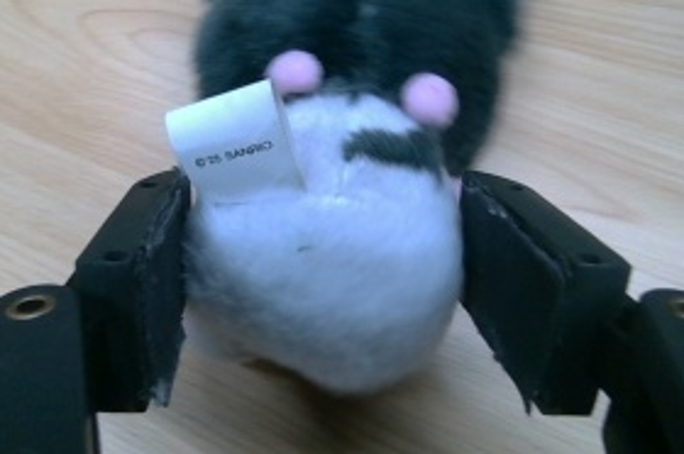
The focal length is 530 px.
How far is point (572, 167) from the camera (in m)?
0.14
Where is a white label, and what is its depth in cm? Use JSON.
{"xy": [225, 167], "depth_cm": 8.1}
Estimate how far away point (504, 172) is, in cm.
14.0
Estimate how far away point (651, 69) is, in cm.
15.2
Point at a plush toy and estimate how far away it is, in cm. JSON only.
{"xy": [372, 25], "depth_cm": 10.9}
